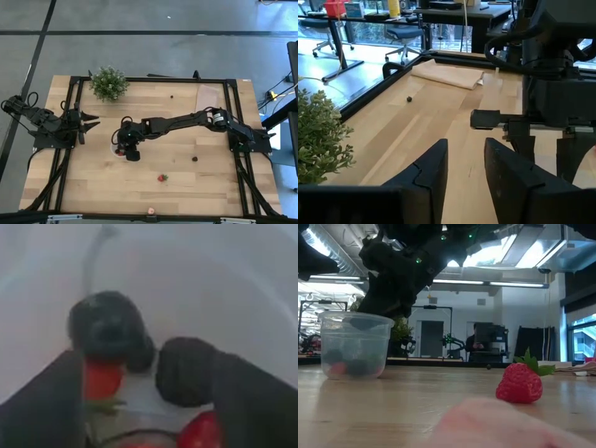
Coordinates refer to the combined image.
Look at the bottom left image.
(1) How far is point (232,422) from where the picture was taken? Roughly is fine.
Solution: About 10 centimetres from the camera.
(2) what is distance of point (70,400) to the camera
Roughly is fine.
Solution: Looks like 9 centimetres.
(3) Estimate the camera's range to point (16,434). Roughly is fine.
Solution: Looks like 7 centimetres.
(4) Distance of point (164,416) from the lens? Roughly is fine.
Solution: The depth is 15 centimetres.
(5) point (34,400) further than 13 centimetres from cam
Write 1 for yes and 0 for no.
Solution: 0
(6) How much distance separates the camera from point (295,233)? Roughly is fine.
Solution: 11 centimetres or so.
